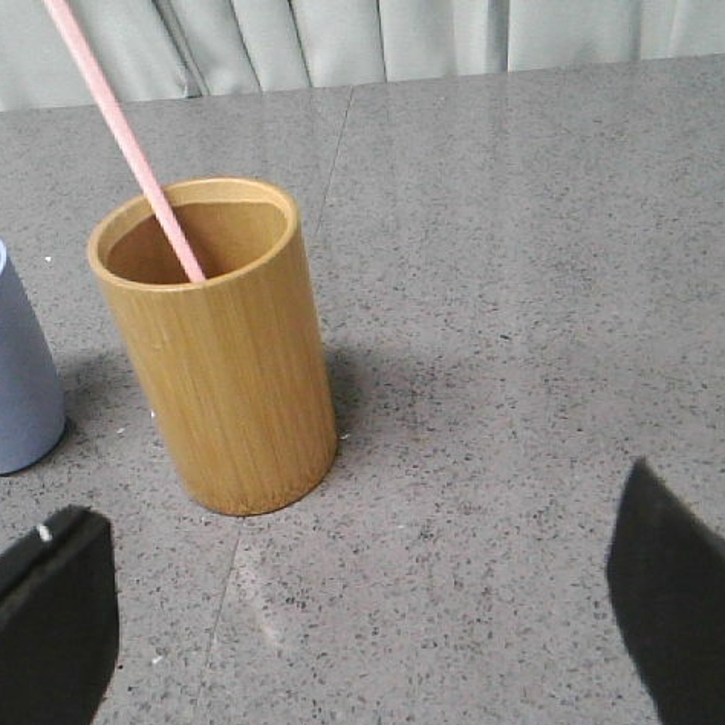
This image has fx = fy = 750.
**Question:** Does the width of the tan bamboo cylinder located at (227,351) exceed 4 inches? Write 1 for yes and 0 for no.
**Answer:** 0

**Question:** Compute the depth of the pale pink chopstick located at (113,118) in camera coordinates. Measure in inches. Roughly is fine.
**Answer:** 12 inches from the camera.

**Question:** please estimate depth for the tan bamboo cylinder located at (227,351)
Measure in inches. Roughly is fine.
**Answer:** About 11 inches from the camera.

**Question:** Report the longest visible dimension of the tan bamboo cylinder located at (227,351). Measure in inches. Roughly is fine.
**Answer:** 6 inches end to end.

